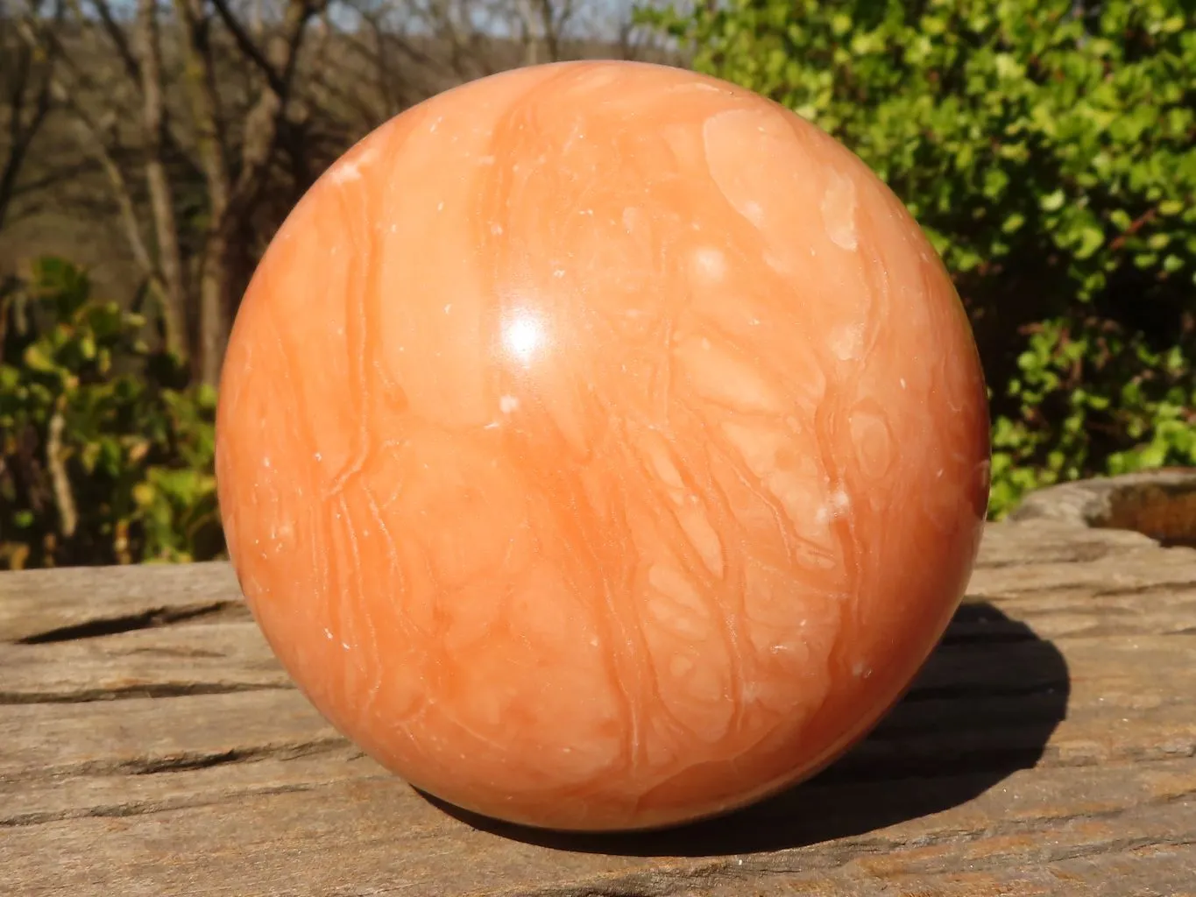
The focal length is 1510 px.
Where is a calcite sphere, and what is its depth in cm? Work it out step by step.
Pixel: (599, 445)
Endpoints: (288, 218), (910, 678)
Span in pixels = sqrt((910 - 288)**2 + (678 - 218)**2) = 774 px
True span ~ 11.0 cm
Distance = focal length * true span / span in pixels = 1510 * 11.0 / 774 = 21.5 cm
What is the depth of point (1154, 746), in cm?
27.0
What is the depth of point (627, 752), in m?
0.217
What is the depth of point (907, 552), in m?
0.219
